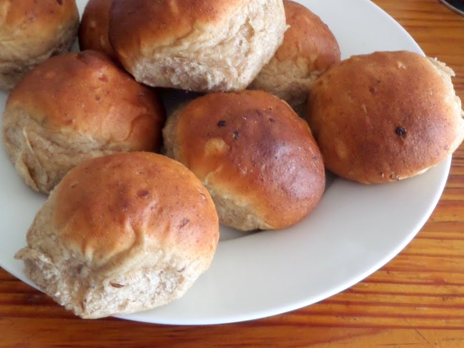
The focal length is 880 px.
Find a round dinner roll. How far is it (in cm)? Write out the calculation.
Location: (121, 235)
Endpoints: (27, 270), (212, 203)
Apparent size = sqrt((212 - 27)^2 + (270 - 203)^2) = 197 px
Real size ≈ 8.6 cm
Distance from the camera = focal length * real size / apparent size = 880 * 8.6 / 197 = 38.4 cm
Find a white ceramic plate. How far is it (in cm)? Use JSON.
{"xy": [237, 262], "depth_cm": 41.5}
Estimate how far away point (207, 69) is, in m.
0.446
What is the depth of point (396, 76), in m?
0.442
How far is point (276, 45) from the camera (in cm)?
46.7
